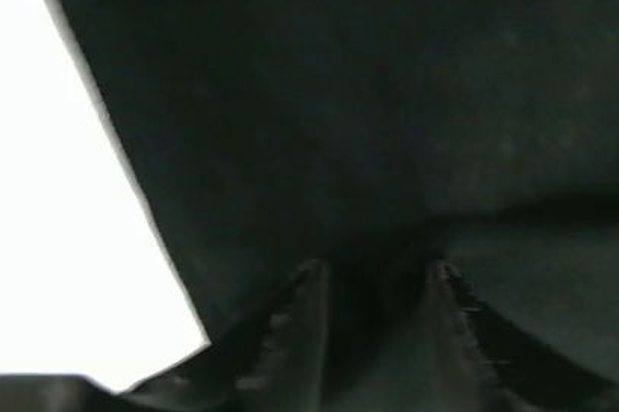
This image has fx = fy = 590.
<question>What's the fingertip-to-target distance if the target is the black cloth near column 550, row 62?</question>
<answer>~6.7cm.</answer>
